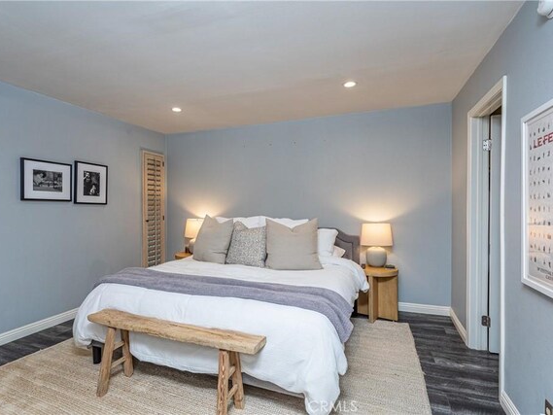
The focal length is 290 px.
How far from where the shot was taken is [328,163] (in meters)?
3.83

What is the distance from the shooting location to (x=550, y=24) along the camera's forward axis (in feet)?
4.65

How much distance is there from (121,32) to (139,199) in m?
2.67

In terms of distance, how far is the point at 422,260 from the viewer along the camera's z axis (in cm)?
348

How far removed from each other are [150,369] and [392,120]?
356 centimetres

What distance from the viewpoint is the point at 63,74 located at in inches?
99.9

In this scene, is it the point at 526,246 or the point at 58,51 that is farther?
the point at 58,51

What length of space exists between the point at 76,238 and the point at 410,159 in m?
3.99

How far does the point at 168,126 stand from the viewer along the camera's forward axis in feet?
14.0

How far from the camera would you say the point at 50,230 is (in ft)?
10.1

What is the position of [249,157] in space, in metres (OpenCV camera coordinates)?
(-0.39, -0.71, 4.22)

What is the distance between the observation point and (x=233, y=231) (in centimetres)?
332

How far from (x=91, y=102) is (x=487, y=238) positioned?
4164 millimetres

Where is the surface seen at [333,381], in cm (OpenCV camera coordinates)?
(32, 98, 167)

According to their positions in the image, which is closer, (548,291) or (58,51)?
(548,291)

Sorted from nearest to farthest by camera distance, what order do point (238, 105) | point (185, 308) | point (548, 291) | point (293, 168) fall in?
point (548, 291)
point (185, 308)
point (238, 105)
point (293, 168)

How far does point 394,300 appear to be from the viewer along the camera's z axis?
3.28 metres

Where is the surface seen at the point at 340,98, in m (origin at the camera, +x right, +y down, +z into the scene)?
(0.69, -1.17, 3.17)

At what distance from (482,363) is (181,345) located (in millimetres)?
2349

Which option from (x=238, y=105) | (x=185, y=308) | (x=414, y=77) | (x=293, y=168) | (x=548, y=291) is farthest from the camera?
(x=293, y=168)

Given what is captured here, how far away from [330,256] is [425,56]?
2029 mm

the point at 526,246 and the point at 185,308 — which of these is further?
the point at 185,308

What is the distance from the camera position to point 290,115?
3736 mm
